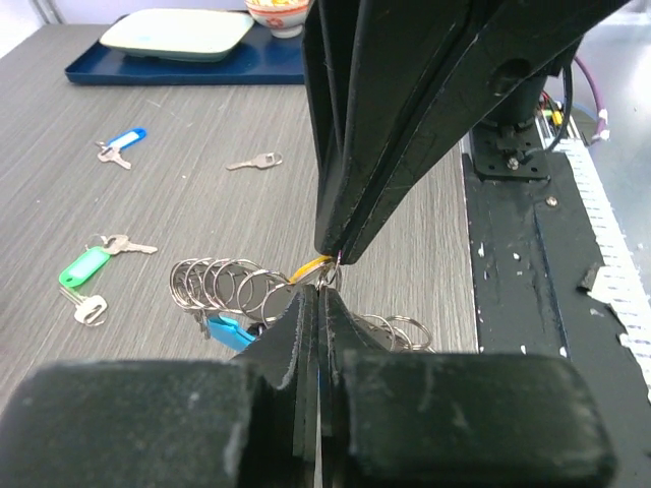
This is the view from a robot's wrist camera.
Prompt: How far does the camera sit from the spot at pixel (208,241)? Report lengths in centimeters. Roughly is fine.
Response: In camera coordinates, the spot at pixel (208,241) has a depth of 37 centimeters.

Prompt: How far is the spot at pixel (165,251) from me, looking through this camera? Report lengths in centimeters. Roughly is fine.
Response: The range from the camera to the spot at pixel (165,251) is 36 centimeters.

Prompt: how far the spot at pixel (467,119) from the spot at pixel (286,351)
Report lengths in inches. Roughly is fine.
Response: A straight line from the spot at pixel (467,119) to the spot at pixel (286,351) would be 3 inches long.

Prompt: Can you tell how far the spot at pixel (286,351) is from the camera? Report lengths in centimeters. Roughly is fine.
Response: The spot at pixel (286,351) is at a depth of 8 centimeters.

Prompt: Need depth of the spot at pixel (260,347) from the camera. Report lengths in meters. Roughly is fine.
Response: The camera sees the spot at pixel (260,347) at a depth of 0.09 meters.

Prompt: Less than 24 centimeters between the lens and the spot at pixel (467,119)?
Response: yes

